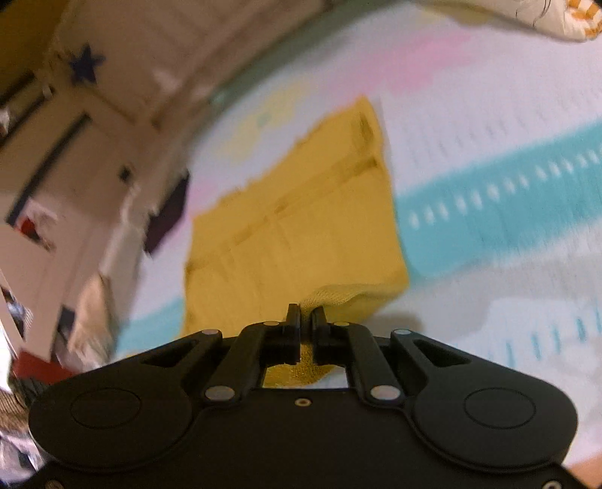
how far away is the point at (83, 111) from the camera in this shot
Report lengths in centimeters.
94 cm

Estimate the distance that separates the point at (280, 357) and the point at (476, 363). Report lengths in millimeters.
66 mm

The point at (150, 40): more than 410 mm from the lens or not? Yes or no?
yes

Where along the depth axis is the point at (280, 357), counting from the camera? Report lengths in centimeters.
10 cm

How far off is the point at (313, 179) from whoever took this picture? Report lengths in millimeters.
361 mm

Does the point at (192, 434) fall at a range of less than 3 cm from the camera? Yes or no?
no

